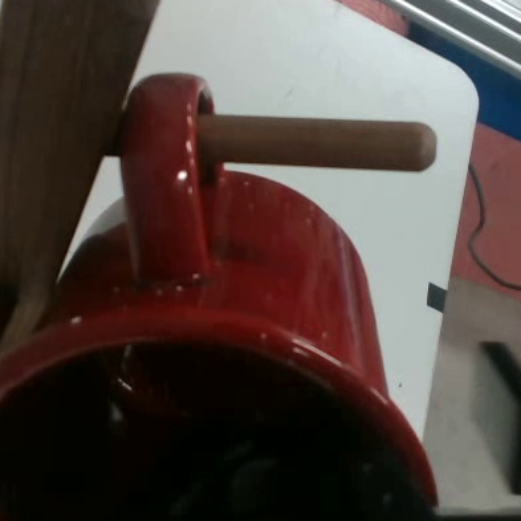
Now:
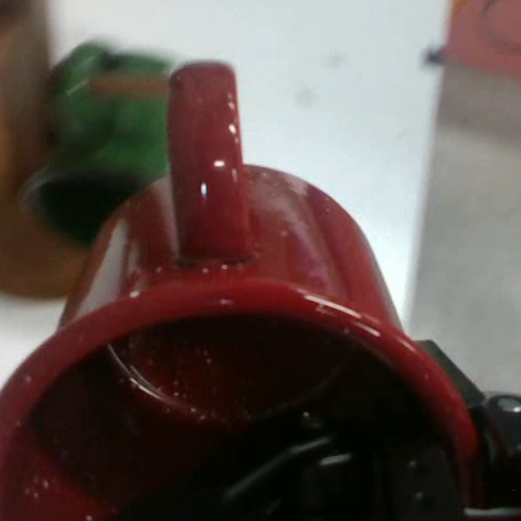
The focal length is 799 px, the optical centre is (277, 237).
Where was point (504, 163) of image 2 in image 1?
[457, 367]
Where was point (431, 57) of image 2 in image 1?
[438, 297]
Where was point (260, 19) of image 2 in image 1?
hidden
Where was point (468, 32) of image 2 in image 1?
hidden
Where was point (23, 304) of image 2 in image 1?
out of view
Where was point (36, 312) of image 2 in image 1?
out of view
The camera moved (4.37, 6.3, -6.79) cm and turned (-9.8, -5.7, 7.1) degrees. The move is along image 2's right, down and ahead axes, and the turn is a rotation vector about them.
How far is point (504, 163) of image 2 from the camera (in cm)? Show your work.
Same point in image 1: (457, 367)
Lens distortion: small
With the camera's turn undone = (457, 367) rotated by (9.8, 5.7, -7.1) degrees = (547, 203)
Disparity in x = 547 - 504 = 43 px
Pixels from centre = 547 - 277 = 270 px
Depth = (focal length * move right - pixels from centre * move ahead) / disparity = (799 * 4.37 - 270 * (-6.79)) / 43 = (3491.63 - (-1833.3)) / 43 = 5324.93 / 43 = 123.8 cm
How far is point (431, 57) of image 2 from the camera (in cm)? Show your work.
Same point in image 1: (438, 297)
Lens distortion: small
With the camera's turn undone = (438, 297) rotated by (9.8, 5.7, -7.1) degrees = (521, 134)
Disparity in x = 521 - 431 = 90 px
Pixels from centre = 521 - 277 = 244 px
Depth = (focal length * move right - pixels from centre * move ahead) / disparity = (799 * 4.37 - 244 * (-6.79)) / 90 = (3491.63 - (-1656.76)) / 90 = 5148.39 / 90 = 57.2 cm
